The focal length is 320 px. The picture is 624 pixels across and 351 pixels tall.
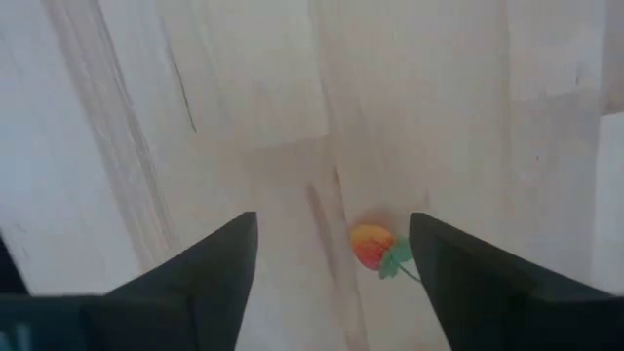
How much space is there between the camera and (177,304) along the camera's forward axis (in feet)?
0.173

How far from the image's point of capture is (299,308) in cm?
18.7

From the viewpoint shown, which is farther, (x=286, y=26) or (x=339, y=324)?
(x=339, y=324)

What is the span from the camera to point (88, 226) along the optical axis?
170mm

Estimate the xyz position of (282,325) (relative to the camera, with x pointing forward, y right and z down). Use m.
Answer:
(0.189, -0.017, 0.091)

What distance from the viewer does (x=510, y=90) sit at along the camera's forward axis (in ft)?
0.515

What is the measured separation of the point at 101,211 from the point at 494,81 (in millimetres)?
215

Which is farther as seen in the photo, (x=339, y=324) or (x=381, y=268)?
(x=339, y=324)

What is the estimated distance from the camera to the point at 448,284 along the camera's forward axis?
82 mm

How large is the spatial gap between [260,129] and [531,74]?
138 millimetres

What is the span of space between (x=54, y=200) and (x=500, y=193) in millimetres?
241

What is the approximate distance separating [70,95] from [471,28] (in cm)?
19.7

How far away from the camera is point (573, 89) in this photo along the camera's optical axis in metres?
0.157

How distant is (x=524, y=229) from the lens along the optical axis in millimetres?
177

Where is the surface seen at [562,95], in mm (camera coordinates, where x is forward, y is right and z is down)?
(158, 128, -40)

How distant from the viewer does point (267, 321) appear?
0.618 feet

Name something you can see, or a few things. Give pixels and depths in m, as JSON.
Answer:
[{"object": "orange-red strawberry", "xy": [373, 247], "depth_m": 0.162}]
